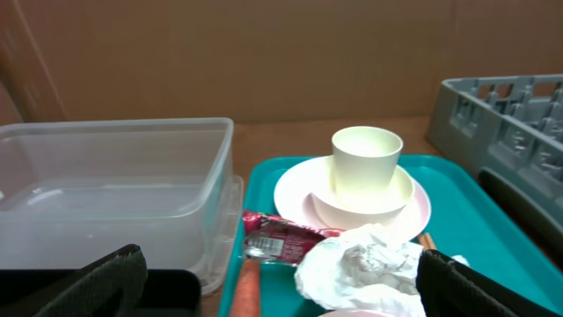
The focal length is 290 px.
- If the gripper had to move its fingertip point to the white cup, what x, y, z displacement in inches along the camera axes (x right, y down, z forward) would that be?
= 3.9, -2.0, 9.6
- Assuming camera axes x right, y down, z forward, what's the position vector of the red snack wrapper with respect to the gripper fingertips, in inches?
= 0.0, 1.6, 6.4
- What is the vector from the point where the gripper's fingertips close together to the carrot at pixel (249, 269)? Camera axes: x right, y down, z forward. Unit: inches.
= -1.2, 2.7, 6.7
